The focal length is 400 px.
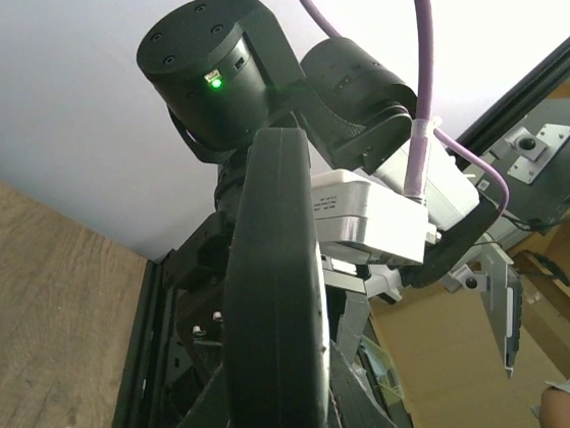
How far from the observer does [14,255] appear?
0.517 m

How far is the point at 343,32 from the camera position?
1.994 ft

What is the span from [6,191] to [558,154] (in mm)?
885

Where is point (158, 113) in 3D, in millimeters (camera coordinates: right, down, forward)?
(-202, -159, 636)

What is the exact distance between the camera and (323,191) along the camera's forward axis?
161 millimetres

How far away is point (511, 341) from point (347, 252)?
0.615m

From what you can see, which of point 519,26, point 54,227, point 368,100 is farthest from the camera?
point 519,26

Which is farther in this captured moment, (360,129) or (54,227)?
(54,227)

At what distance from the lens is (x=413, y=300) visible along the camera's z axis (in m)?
3.670

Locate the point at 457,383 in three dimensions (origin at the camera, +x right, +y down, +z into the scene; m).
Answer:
(1.265, 1.243, 2.907)

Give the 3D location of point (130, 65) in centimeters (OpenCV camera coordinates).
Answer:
(-23.2, -22.1, 59.4)

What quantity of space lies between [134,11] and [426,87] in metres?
0.516

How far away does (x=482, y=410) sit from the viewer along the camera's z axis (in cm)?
267.1

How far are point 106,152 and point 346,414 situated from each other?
0.680 m

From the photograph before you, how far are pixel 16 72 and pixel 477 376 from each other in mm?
3195

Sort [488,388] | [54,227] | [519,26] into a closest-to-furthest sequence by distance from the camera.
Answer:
[54,227]
[519,26]
[488,388]

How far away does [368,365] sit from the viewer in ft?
3.294

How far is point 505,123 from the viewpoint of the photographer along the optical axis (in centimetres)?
71.0

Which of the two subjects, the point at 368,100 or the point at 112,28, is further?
the point at 112,28

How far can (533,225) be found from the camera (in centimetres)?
57.6

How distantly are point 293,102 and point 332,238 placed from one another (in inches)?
4.28

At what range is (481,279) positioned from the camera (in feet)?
2.738

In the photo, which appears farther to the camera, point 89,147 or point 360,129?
point 89,147
